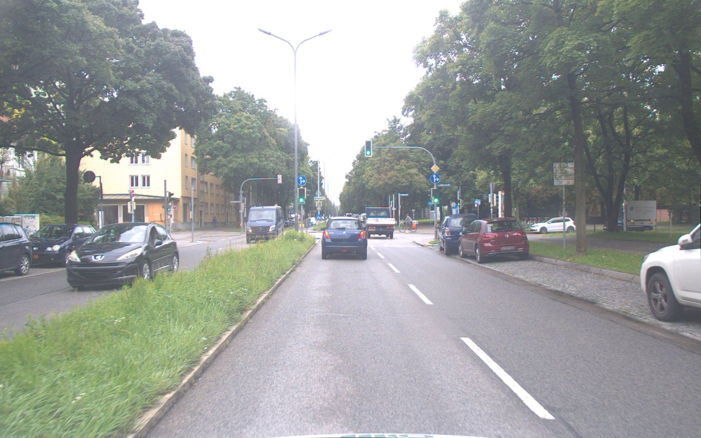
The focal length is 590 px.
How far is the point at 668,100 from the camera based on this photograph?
75.7 ft

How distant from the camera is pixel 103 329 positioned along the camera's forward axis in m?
6.00

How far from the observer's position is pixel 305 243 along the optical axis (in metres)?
25.2

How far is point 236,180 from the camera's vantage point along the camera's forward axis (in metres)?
69.7

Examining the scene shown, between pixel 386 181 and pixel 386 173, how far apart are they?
1570 mm

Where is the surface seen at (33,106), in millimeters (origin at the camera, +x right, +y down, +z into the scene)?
(-15268, -4929, 27862)

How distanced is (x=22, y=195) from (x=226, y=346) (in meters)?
36.6

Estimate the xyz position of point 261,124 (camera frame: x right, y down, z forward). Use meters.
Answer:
(-11.39, -10.37, 70.59)

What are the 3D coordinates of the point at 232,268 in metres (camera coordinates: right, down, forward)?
(-2.35, 0.97, 11.20)

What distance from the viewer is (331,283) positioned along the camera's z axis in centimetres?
1378

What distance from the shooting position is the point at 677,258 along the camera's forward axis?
28.3 ft

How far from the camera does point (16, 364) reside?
470cm

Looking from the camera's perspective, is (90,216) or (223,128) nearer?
(90,216)

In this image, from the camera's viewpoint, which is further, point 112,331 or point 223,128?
point 223,128

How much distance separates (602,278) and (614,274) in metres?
0.74

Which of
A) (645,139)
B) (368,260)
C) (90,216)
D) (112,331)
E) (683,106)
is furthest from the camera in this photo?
(90,216)

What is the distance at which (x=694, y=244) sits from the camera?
8364 mm

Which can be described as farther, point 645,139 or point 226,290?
point 645,139

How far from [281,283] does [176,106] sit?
19406 mm

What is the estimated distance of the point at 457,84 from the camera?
27007mm

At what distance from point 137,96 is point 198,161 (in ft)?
141

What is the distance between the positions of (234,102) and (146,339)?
69.9 meters

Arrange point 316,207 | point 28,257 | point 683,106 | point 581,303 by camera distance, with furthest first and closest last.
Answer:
point 316,207, point 683,106, point 28,257, point 581,303
